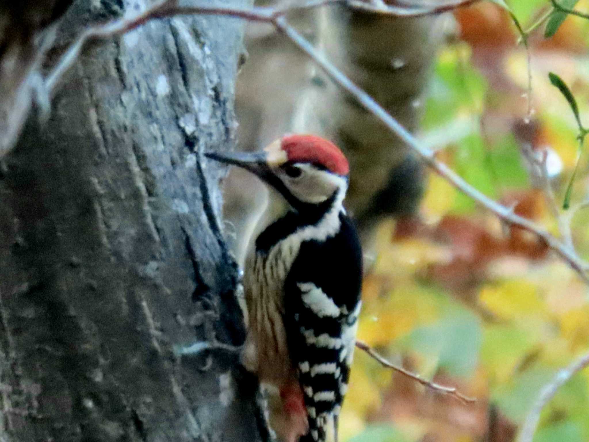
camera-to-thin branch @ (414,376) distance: 58.8 centimeters.
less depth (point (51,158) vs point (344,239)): Point (51,158).
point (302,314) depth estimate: 58.6 centimeters.
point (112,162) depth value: 50.3 centimeters.
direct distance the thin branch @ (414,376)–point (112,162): 16.9 centimeters.
